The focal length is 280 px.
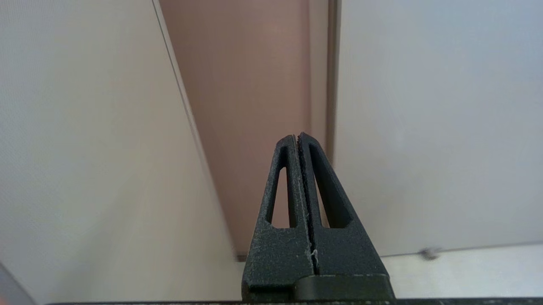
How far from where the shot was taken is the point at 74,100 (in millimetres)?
245

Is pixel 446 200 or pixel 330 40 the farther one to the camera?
pixel 446 200

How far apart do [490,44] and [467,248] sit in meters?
0.630

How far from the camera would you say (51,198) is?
0.213 metres

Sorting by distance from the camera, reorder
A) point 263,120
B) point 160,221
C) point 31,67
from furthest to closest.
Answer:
1. point 263,120
2. point 160,221
3. point 31,67

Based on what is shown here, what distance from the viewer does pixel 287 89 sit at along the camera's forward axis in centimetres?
58.7

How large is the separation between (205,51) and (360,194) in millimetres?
494

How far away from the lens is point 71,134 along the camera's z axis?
23.8 cm

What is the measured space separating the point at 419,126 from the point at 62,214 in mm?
614

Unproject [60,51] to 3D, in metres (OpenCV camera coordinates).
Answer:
(-0.181, -0.089, 0.232)

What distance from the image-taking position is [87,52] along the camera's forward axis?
0.266 m

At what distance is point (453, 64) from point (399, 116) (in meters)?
0.129

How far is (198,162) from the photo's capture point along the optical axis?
1.957ft

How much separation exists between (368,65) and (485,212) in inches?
22.20

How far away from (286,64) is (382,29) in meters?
0.185

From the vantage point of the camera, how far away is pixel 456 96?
545 millimetres

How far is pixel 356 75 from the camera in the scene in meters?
0.527

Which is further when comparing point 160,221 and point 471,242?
point 471,242

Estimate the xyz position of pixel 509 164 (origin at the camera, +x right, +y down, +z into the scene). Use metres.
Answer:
(0.556, 0.021, 0.645)

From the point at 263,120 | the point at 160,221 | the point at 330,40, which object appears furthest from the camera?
the point at 263,120

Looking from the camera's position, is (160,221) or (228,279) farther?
(228,279)

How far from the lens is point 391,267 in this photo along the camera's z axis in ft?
2.701

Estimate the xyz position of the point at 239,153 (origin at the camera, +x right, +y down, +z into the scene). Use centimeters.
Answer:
(-8.4, -0.5, 68.8)
